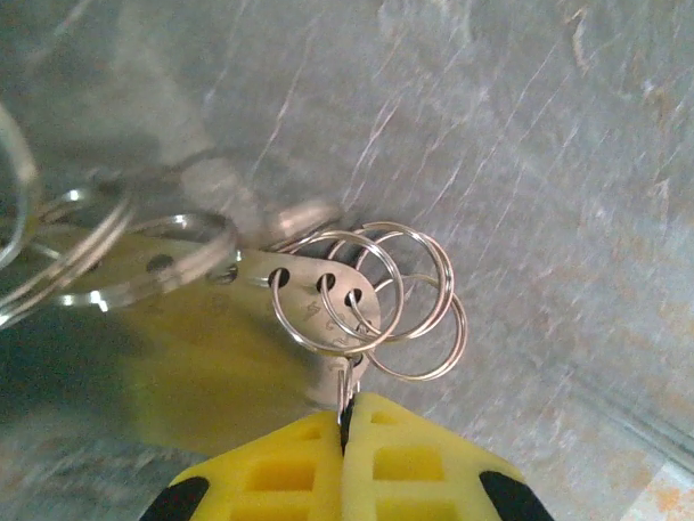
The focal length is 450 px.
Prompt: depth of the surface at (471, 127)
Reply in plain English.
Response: The surface at (471, 127) has a depth from the camera of 3.7 inches.

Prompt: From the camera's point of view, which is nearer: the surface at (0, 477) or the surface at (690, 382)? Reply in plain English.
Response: When the surface at (0, 477) and the surface at (690, 382) are compared by distance to the camera, the closer is the surface at (0, 477).

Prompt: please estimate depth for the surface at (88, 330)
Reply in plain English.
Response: The surface at (88, 330) lies at roughly 2.5 inches from the camera.

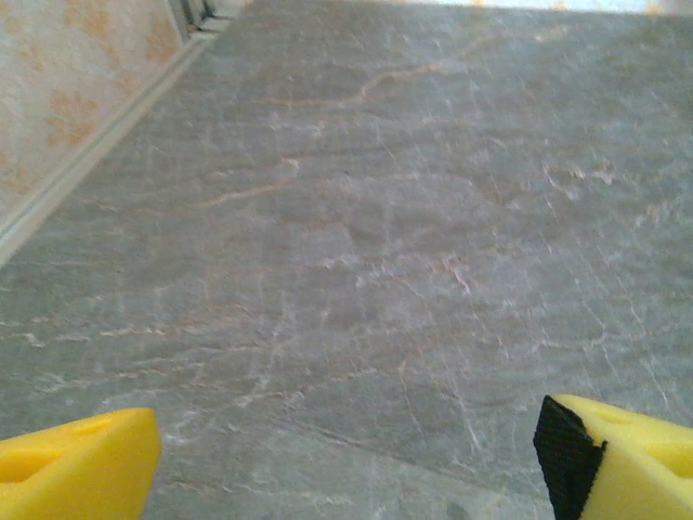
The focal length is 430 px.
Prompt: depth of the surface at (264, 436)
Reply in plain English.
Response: The surface at (264, 436) has a depth from the camera of 6.2 inches.

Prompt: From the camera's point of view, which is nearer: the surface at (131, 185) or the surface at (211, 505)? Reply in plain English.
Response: When the surface at (131, 185) and the surface at (211, 505) are compared by distance to the camera, the closer is the surface at (211, 505).

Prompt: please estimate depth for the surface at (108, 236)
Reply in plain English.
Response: The surface at (108, 236) lies at roughly 8.9 inches from the camera.

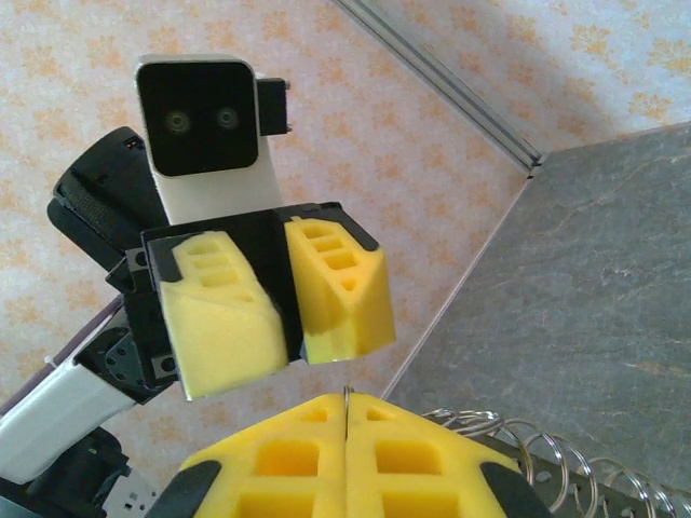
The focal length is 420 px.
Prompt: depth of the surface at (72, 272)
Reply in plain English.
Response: The surface at (72, 272) has a depth from the camera of 27.6 inches.

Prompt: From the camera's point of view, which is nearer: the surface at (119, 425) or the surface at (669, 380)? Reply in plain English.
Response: When the surface at (119, 425) and the surface at (669, 380) are compared by distance to the camera, the closer is the surface at (669, 380).

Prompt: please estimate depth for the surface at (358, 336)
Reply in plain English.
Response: The surface at (358, 336) lies at roughly 4.5 inches from the camera.

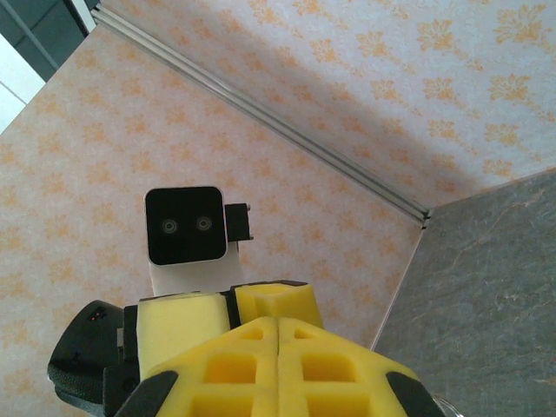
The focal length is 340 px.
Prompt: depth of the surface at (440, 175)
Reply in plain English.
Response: The surface at (440, 175) has a depth from the camera of 28.0 inches.

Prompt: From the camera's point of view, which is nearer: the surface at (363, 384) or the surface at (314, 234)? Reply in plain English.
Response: When the surface at (363, 384) and the surface at (314, 234) are compared by distance to the camera, the closer is the surface at (363, 384).

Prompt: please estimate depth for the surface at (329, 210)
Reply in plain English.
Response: The surface at (329, 210) lies at roughly 33.4 inches from the camera.

